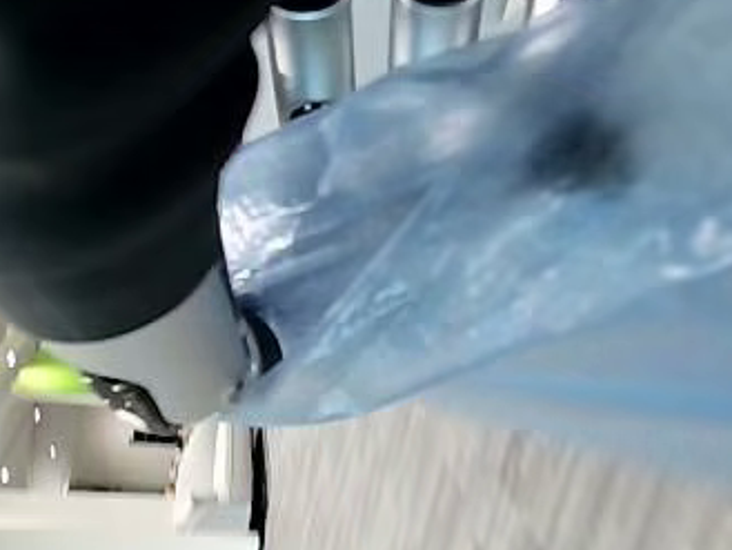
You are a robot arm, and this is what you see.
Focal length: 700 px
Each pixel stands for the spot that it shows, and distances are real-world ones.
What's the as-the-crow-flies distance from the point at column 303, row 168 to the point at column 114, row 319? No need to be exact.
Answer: Close to 5 cm.
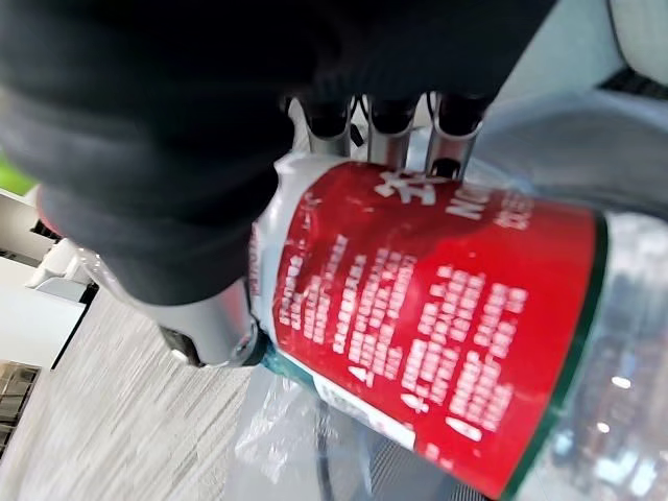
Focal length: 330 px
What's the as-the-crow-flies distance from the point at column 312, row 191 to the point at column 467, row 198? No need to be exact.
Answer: Close to 5 cm.
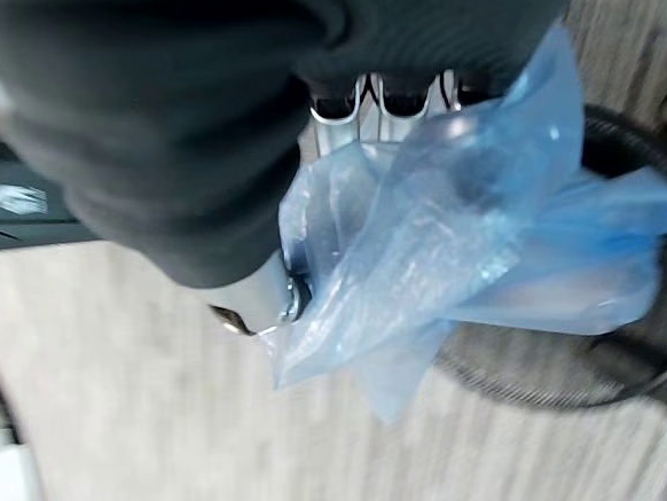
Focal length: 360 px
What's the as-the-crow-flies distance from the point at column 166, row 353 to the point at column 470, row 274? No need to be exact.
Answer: Close to 110 cm.
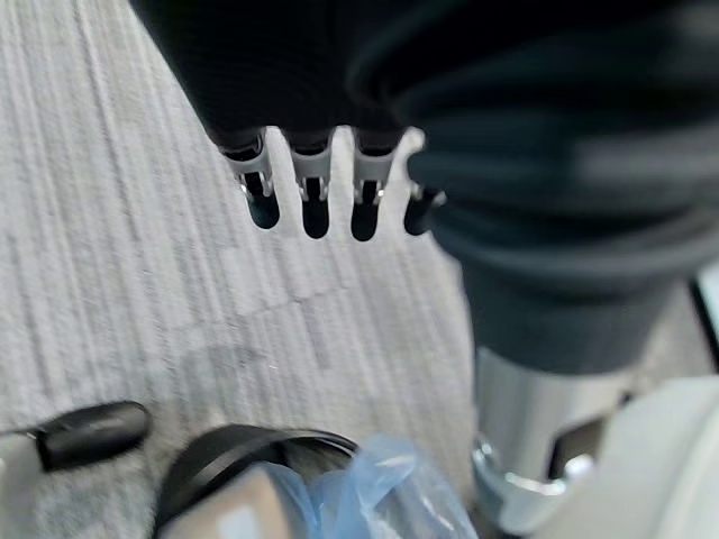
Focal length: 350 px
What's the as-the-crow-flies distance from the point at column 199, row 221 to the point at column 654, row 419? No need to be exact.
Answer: Close to 74 cm.
